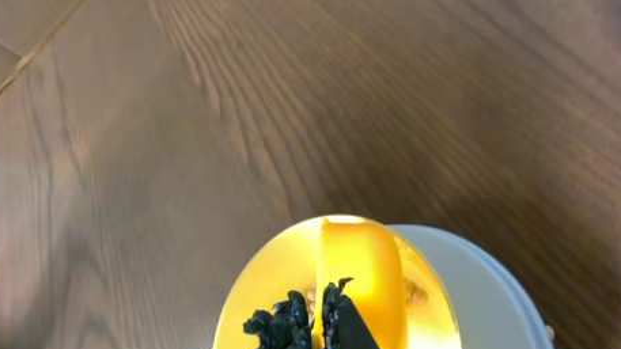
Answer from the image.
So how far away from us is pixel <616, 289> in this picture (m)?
~0.209 meters.

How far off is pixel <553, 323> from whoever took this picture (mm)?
~216 millimeters.

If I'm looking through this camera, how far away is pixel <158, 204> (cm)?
~41.8 centimeters.

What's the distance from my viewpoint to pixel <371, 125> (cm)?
~32.5 centimeters.

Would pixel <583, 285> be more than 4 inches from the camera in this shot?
Yes.

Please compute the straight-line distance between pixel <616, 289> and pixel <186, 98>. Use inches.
~15.8 inches.

